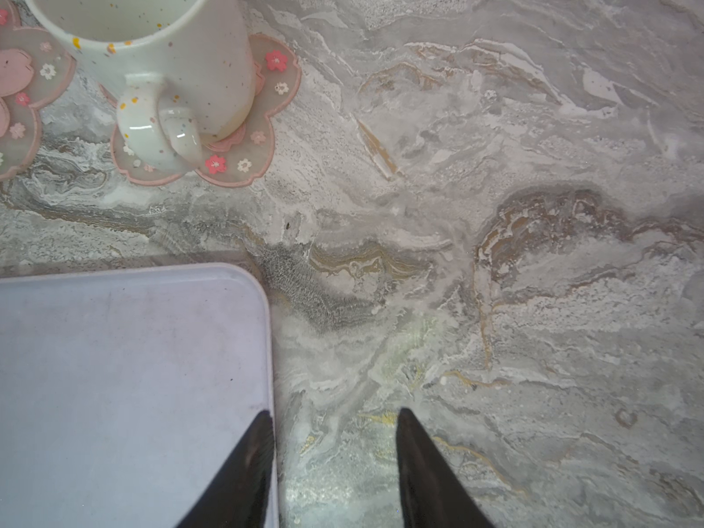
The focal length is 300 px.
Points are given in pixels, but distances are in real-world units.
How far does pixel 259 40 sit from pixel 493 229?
22.9 centimetres

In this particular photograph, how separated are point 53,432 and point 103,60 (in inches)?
8.28

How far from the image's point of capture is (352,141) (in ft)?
0.742

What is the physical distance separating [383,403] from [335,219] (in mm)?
123

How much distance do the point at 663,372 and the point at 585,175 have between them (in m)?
0.140

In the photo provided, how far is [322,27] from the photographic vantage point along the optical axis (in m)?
0.237

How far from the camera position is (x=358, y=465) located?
0.197 meters

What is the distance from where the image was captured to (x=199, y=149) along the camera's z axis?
0.555ft

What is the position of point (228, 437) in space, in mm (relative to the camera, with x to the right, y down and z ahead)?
(-80, 104, 189)

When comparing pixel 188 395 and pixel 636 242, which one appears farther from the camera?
pixel 636 242

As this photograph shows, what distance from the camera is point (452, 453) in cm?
20.3

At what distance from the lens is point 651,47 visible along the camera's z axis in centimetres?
25.9

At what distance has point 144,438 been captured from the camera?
0.605ft

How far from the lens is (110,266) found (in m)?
0.199

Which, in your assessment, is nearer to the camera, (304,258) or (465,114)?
(304,258)

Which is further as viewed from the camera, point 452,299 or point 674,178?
point 674,178

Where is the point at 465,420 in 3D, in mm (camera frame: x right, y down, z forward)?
(75, 98, 207)
